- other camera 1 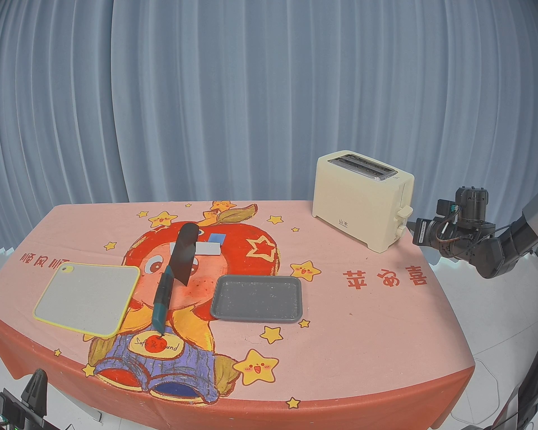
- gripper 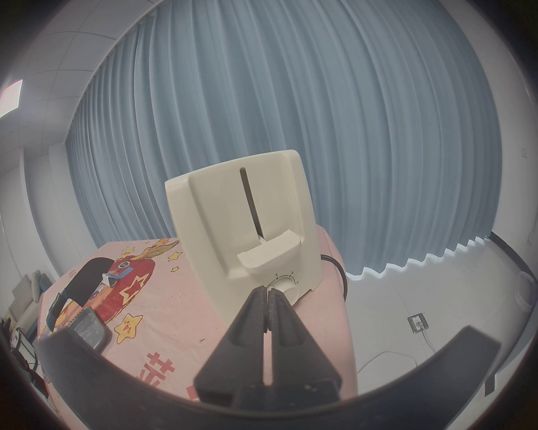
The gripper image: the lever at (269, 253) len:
4.8 cm
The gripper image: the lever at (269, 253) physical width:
2.2 cm
